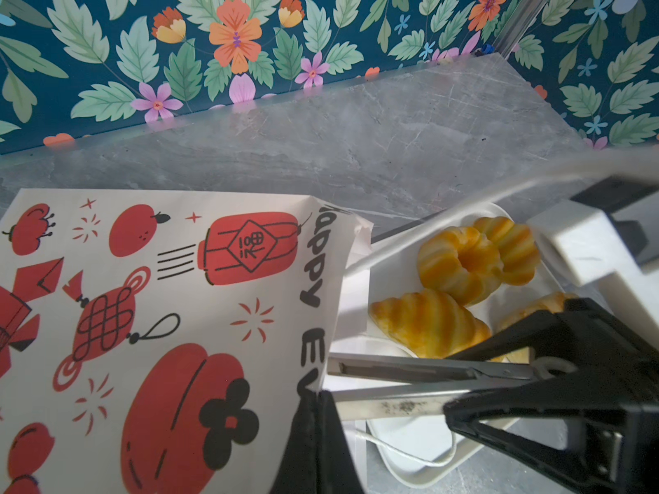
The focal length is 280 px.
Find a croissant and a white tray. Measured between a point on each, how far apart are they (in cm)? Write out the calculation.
Croissant: at (424, 320), depth: about 27.5 cm
White tray: at (421, 434), depth: about 27.2 cm
Gap in the image plane: about 10.5 cm
Depth gap = 27.5 - 27.2 = 0.3 cm
Total distance = sqrt(gap in the image plane^2 + depth gap^2) = sqrt(10.5^2 + 0.3^2) = 10.5 cm
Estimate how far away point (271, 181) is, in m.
0.372
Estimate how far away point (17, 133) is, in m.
0.336
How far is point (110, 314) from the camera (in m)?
0.168
